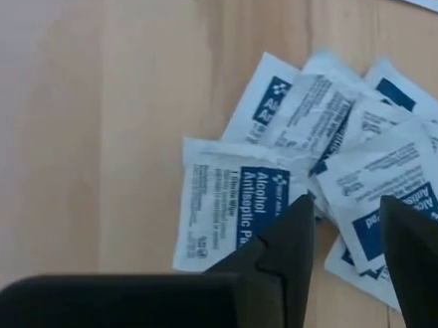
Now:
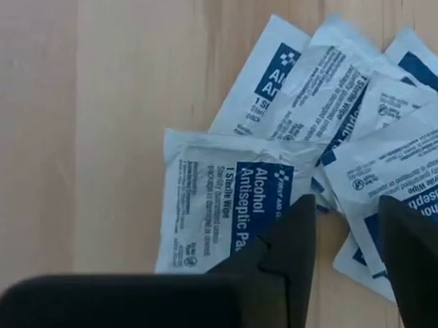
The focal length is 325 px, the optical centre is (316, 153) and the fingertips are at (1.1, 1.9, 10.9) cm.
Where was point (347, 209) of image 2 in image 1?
[337, 213]
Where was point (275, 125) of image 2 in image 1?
[272, 142]
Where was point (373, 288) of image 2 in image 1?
[361, 287]
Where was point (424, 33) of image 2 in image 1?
[398, 59]
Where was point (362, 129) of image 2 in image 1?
[349, 143]
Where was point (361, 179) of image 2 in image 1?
[349, 186]
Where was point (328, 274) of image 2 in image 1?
[321, 273]
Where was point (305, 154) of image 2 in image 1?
[299, 160]
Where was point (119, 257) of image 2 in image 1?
[139, 252]
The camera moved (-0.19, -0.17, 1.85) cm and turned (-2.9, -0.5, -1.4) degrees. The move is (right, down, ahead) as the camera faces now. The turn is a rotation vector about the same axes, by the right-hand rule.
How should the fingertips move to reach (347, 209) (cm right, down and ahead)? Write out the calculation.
Match in image 1: (337, 213)
Lens distortion: small
With the camera's turn undone = (337, 213) rotated by (2.9, 0.5, 1.4) degrees = (338, 197)
Shift in y = 197 - 209 = -12 px
Pixels from centre = 197 - 153 = 44 px
Depth = (focal length × move down - pixels from centre × move ahead) / shift = (325 × (-0.17) - 44 × 1.85) / (-12) = (-55.25 - 81.4) / (-12) = -136.65 / (-12) = 11.4 cm
Right of the camera = (x - centre x) × depth / focal length = (347 - 316) × 11.4 / 325 = 1.1 cm
Down from the camera = (y - centre y) × depth / focal length = (209 - 153) × 11.4 / 325 = 2.0 cm
From the fingertips = (right, down, depth) - fingertips = (1.1, 2.0, 11.4) - (1.1, 1.9, 10.9) = (0.0, 0.1, 0.5) cm
Between the fingers? yes
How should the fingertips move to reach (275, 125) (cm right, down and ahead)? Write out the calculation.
Match in image 1: (272, 142)
Lens distortion: small
With the camera's turn undone = (272, 142) rotated by (2.9, 0.5, 1.4) degrees = (275, 124)
Shift in y = 124 - 125 = -1 px, too small to triangulate
Depth ≈ 10.6 cm
Right of the camera = (x - centre x) × depth / focal length = (275 - 316) × 10.6 / 325 = -1.3 cm
Down from the camera = (y - centre y) × depth / focal length = (125 - 153) × 10.6 / 325 = -0.9 cm
From the fingertips = (right, down, depth) - fingertips = (-1.3, -0.9, 10.6) - (1.1, 1.9, 10.9) = (-2.4, -2.8, -0.3) cm
Between the fingers? no
